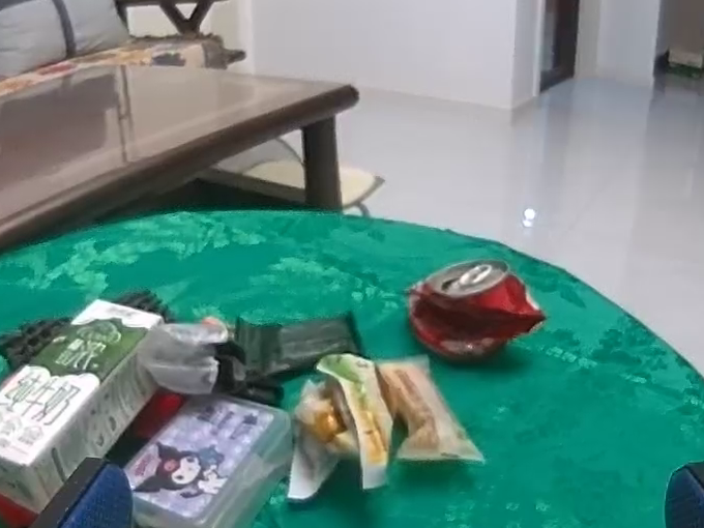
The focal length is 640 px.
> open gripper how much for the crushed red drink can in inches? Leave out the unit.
3.0
